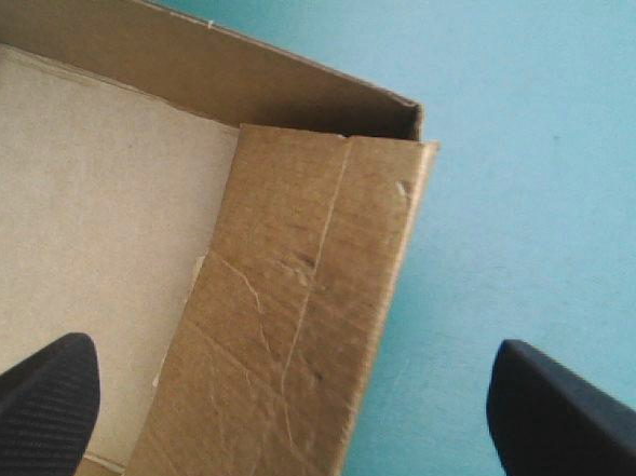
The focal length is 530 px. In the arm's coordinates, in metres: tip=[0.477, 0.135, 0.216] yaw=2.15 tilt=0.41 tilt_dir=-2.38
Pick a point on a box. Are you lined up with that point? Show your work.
Box: at (147, 161)
Going straight down, the gripper lands at: (302, 348)
Error right in the image ≈ -0.081 m
Error up in the image ≈ 0.071 m
Image right, in the arm's axes = (cos(yaw), sin(yaw)) = (cos(2.15), sin(2.15)) = (-0.547, 0.837)
Image up, in the arm's axes = (-sin(yaw), cos(yaw)) = (-0.837, -0.547)
Move = error right · image right + error up · image up = -0.081 · (-0.547, 0.837) + 0.071 · (-0.837, -0.547) = (-0.015, -0.107) m
Goal = tip + move = (0.477, 0.135) + (-0.015, -0.107) = (0.462, 0.028) m
Length of the move = √((-0.015)² + (-0.107)²) = 0.108 m
Lined up (within 0.02 m)? 0.108 ≥ 0.02, so no
